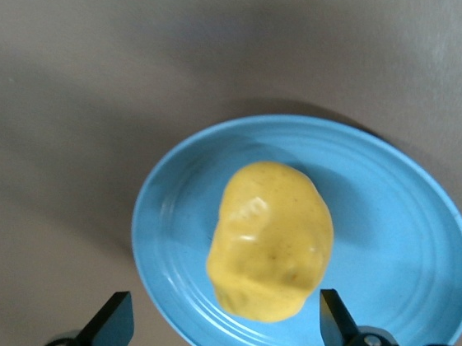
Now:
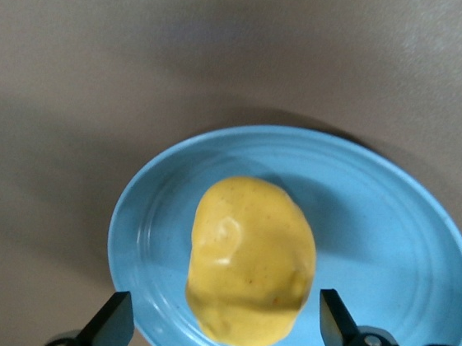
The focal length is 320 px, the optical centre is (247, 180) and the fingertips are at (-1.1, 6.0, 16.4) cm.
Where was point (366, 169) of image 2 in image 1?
[385, 164]
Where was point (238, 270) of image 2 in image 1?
[264, 246]
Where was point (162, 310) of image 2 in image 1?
[176, 285]
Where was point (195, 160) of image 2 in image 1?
[224, 144]
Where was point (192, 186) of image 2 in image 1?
[217, 168]
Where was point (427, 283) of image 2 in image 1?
[428, 277]
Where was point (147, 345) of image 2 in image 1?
[159, 316]
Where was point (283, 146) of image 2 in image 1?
[310, 136]
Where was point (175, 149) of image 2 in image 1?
[209, 132]
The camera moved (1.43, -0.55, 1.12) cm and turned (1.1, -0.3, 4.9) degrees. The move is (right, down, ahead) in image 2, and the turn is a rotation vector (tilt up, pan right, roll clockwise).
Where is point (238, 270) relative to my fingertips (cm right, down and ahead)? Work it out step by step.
Match in image 1: (264, 246)
Lens distortion: small
With the camera's turn undone = (264, 246) rotated by (-1.1, 0.3, -4.9) degrees = (272, 251)
Shift in x = 272 − 238 = 34 px
Pixels from centre = 272 − 247 = 25 px
Depth = (focal length × move right − pixels from centre × move ahead) / shift = (320 × 1.43 − 25 × 1.12) / 34 = (457.6 − 28) / 34 = 429.6 / 34 = 12.6 cm
Right of the camera = (x − centre x) × depth / focal length = (238 − 247) × 12.6 / 320 = -0.4 cm
Down from the camera = (y − centre y) × depth / focal length = (270 − 180) × 12.6 / 320 = 3.5 cm
From the fingertips = (right, down, depth) − fingertips = (-0.4, 3.5, 12.6) − (-1.1, 6.0, 16.4) = (0.7, -2.5, -3.8) cm
Is that point where the fingertips would close? no
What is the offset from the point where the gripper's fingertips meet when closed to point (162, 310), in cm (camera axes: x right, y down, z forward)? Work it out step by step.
Match in image 1: (176, 285)
Lens distortion: small
With the camera's turn undone = (176, 285) rotated by (-1.1, 0.3, -4.9) degrees = (187, 297)
Shift in x = 187 − 162 = 25 px
Pixels from centre = 187 − 247 = -60 px
Depth = (focal length × move right − pixels from centre × move ahead) / shift = (320 × 1.43 − (-60) × 1.12) / 25 = (457.6 − (-67.2)) / 25 = 524.8 / 25 = 21.0 cm
Right of the camera ≈ -5.6 cm
Down from the camera ≈ 8.7 cm
From the fingertips = (right, down, depth) − fingertips = (-5.6, 8.7, 21.0) − (-1.1, 6.0, 16.4) = (-4.5, 2.7, 4.6) cm
Is that point where the fingertips would close? no
